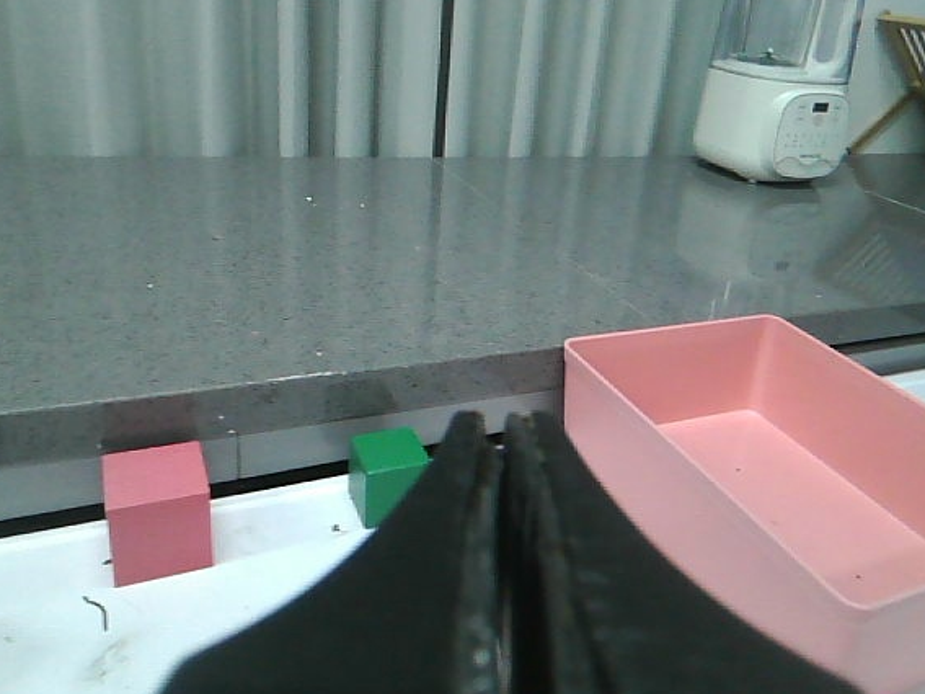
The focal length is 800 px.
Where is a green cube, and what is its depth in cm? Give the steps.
Position in the image: (390, 469)
Edges: (353, 498), (410, 428)
Apparent span = √((410 − 353)² + (498 − 428)²) = 90 px
Real span ≈ 6.4 cm
Depth = focal length × real span ÷ apparent span = 800 × 6.4 ÷ 90 = 56.9 cm
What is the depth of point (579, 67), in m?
1.31
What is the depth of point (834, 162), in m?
1.30
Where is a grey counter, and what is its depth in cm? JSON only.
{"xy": [318, 276], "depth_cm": 75.7}
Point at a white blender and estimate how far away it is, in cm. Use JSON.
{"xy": [785, 56], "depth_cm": 128.6}
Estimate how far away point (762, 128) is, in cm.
124.1
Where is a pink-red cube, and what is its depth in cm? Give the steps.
Position in the image: (159, 508)
Edges: (150, 447), (166, 575)
Apparent span = √((166 − 150)² + (575 − 447)²) = 129 px
Real span ≈ 8.3 cm
Depth = focal length × real span ÷ apparent span = 800 × 8.3 ÷ 129 = 51.5 cm
